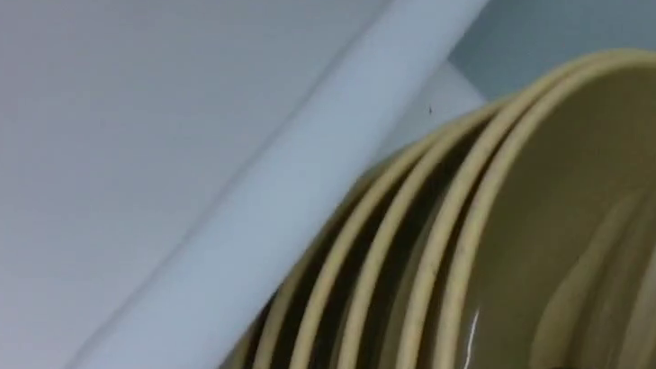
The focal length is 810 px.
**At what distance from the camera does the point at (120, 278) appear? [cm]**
Somewhere near 29.7 centimetres.

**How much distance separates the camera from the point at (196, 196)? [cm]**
32.3 centimetres.

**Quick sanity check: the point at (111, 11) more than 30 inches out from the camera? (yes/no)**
no

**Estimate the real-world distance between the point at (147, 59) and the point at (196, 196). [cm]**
Looks like 6.2 centimetres.

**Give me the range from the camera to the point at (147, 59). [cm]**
Roughly 33.7 centimetres from the viewpoint.

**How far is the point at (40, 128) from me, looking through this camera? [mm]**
That's 306 millimetres.

